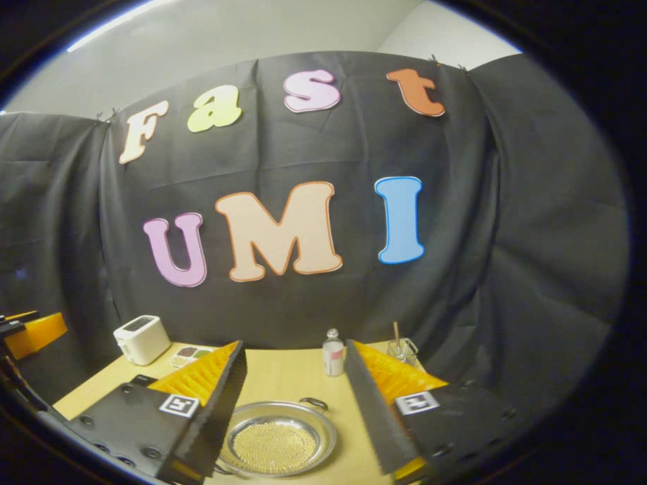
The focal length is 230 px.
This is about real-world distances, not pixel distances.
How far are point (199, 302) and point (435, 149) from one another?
3.587ft

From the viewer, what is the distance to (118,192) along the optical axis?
25.73 inches

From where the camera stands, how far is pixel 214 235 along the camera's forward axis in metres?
0.698

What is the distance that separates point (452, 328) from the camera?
0.781 m

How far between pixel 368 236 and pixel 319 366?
516 millimetres

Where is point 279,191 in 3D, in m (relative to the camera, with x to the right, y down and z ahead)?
(-0.135, -0.183, 0.690)

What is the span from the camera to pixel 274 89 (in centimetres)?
63.5

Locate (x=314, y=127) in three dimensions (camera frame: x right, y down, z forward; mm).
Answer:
(-18, -437, 667)

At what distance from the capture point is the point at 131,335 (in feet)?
1.703

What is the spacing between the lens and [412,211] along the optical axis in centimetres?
71.7

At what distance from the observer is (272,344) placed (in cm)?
76.6

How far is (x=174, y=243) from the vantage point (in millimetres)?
696

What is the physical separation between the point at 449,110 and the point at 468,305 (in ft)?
2.962

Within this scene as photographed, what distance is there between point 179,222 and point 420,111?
1.016 m

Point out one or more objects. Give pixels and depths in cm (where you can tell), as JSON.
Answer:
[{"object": "small dark loop handle", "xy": [313, 402], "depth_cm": 44.7}, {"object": "small bottle", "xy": [333, 354], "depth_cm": 57.3}, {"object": "pot", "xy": [276, 438]}, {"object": "toaster", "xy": [142, 338], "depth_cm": 56.4}]
